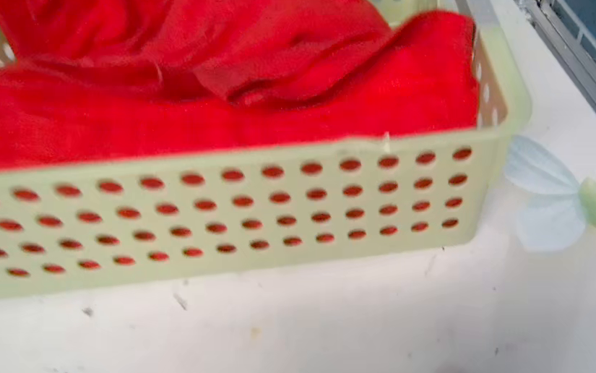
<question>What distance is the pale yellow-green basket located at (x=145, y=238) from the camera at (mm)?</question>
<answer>Maybe 229 mm.</answer>
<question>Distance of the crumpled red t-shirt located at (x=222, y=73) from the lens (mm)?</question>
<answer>The camera is 204 mm from the crumpled red t-shirt located at (x=222, y=73).</answer>
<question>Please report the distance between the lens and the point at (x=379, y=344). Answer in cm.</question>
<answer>Approximately 21.7 cm.</answer>
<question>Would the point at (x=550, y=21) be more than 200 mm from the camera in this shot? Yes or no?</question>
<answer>Yes.</answer>
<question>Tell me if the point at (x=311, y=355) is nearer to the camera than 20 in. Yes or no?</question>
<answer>Yes.</answer>
